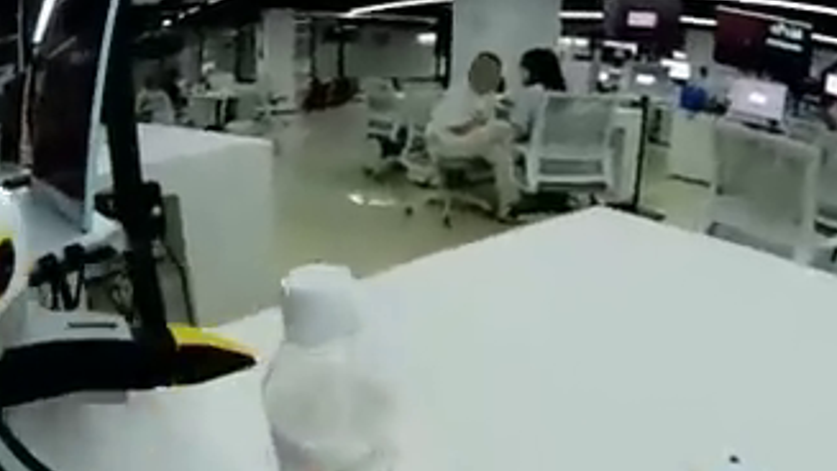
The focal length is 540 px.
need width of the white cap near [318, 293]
31 millimeters

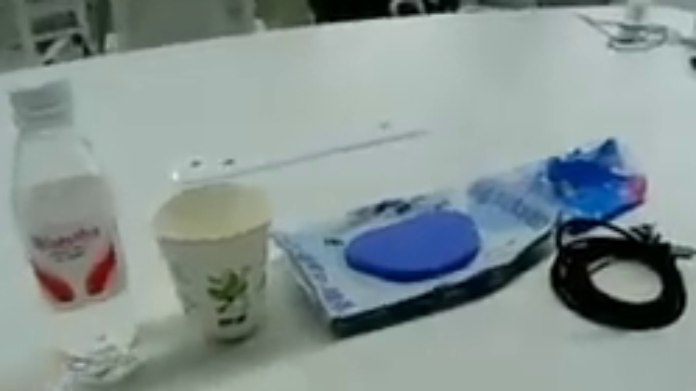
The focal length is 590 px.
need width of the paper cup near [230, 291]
57 millimeters

